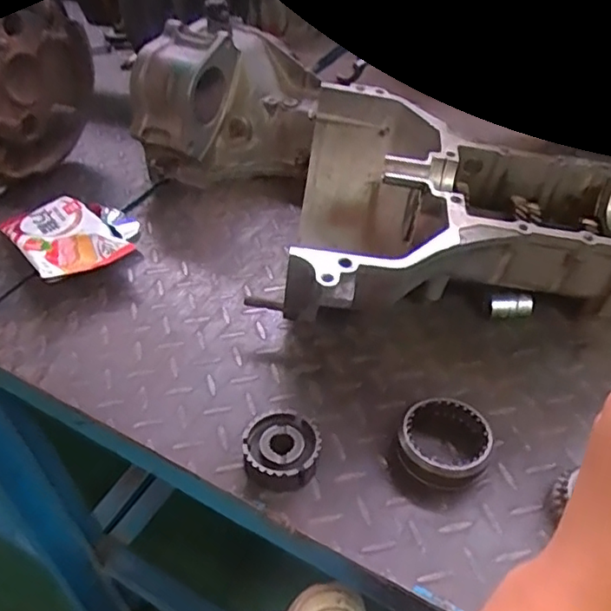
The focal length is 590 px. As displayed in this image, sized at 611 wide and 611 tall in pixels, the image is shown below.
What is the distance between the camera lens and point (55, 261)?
1.890 feet

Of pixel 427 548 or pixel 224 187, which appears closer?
pixel 427 548

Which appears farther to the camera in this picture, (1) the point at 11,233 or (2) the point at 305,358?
(1) the point at 11,233

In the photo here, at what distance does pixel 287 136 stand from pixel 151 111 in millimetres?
163

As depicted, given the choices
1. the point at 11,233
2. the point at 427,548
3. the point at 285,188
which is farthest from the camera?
the point at 285,188

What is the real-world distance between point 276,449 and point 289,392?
0.226 ft

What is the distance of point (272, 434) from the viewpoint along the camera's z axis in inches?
16.91

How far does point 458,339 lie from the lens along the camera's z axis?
1.721 ft

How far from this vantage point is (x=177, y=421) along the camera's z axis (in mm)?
461

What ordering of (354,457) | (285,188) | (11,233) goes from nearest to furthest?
(354,457)
(11,233)
(285,188)

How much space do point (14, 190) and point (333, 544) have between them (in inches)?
21.81

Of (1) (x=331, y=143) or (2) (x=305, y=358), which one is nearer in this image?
(2) (x=305, y=358)

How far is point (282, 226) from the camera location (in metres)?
0.653

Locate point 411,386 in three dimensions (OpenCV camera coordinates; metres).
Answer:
(0.086, 0.066, 0.479)

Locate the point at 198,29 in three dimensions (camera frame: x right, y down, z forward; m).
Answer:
(-0.129, -0.332, 0.710)

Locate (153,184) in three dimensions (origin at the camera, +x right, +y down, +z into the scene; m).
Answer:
(-0.189, -0.150, 0.733)

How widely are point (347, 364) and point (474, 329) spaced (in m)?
0.126

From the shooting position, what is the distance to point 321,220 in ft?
2.071

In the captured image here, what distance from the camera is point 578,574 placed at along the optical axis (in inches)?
8.70

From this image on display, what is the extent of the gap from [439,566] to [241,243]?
382 mm

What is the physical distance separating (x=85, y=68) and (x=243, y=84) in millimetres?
198

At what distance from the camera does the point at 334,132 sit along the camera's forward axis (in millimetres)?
620

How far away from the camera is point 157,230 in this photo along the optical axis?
65.0 centimetres
